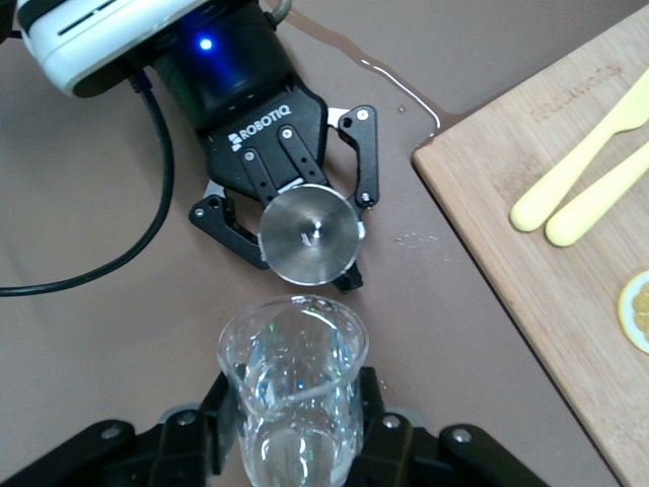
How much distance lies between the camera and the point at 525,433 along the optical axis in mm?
279

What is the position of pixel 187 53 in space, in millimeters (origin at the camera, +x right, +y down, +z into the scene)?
(-67, -91, 186)

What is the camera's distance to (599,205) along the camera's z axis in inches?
10.23

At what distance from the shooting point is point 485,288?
0.290 meters

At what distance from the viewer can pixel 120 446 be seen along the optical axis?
0.103 metres

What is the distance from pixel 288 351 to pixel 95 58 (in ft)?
0.488

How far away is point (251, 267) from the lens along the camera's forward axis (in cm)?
31.3

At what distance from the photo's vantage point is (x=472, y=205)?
10.96 inches

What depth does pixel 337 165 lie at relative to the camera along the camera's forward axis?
12.20 inches

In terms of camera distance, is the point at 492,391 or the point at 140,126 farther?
the point at 140,126

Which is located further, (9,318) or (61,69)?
(9,318)

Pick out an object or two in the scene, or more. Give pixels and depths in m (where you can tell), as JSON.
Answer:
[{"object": "metal cup", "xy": [310, 238], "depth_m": 0.197}, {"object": "clear glass", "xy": [292, 391]}]

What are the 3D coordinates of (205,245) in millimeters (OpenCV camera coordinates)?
(-99, 0, 320)

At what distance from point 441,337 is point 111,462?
23.8 cm

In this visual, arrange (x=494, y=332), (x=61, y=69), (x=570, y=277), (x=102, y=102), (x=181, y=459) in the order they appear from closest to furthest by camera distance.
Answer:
(x=181, y=459)
(x=61, y=69)
(x=570, y=277)
(x=494, y=332)
(x=102, y=102)

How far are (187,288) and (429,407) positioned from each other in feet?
0.689

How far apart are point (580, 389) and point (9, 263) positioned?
464 millimetres

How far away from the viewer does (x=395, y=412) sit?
12.2 centimetres
